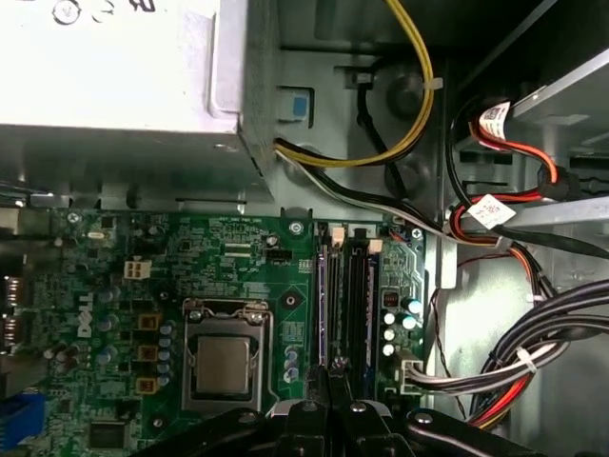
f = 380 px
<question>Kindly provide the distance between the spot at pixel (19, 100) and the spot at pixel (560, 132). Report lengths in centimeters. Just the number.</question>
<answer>22.2</answer>
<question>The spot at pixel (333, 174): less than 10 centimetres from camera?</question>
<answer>No.</answer>
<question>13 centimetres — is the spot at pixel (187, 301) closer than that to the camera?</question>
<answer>No.</answer>
